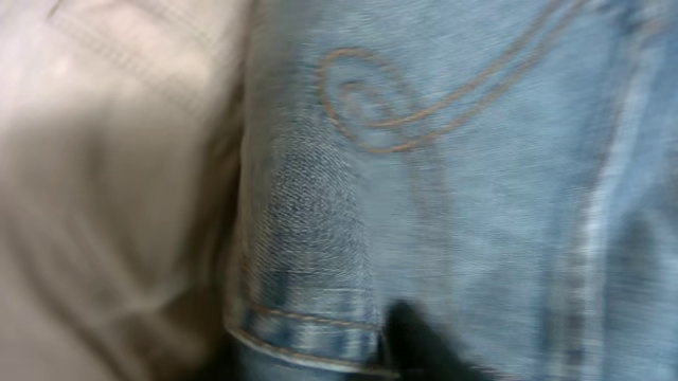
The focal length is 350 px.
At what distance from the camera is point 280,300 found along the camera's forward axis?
0.284 ft

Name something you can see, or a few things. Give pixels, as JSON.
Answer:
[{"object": "stitched pocket swirl", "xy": [397, 121]}, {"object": "beige trousers", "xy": [107, 159]}]
